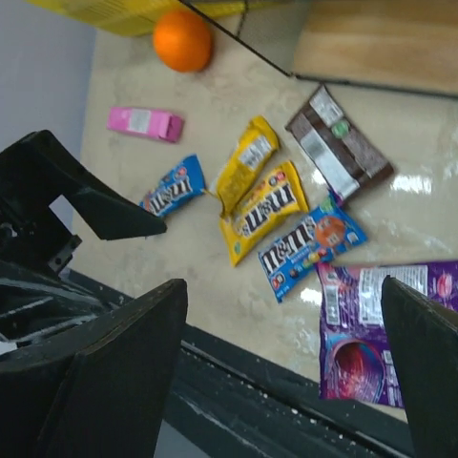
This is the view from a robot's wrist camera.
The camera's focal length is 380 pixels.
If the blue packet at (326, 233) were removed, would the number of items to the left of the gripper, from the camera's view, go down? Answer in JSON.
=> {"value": "no"}
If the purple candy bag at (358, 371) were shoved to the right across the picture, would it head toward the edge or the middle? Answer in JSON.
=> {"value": "the edge"}
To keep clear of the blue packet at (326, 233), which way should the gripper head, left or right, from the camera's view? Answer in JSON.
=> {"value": "left"}
